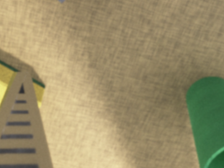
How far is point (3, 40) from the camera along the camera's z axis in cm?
34.6

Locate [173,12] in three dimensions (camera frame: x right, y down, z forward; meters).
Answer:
(0.063, -0.072, 0.335)

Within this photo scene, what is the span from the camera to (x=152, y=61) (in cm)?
36.6

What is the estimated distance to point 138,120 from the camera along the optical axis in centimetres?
41.1

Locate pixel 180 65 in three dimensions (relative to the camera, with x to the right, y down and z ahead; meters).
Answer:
(0.076, -0.021, 0.370)

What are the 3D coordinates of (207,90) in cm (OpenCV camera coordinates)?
(10.0, 0.7, 35.7)

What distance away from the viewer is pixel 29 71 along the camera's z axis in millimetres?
368

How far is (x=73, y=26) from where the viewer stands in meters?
0.340

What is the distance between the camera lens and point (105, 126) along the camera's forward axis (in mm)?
415

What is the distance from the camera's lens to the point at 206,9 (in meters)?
0.334

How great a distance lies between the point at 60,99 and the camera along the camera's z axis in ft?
1.282

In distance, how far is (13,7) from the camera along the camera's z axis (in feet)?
1.070
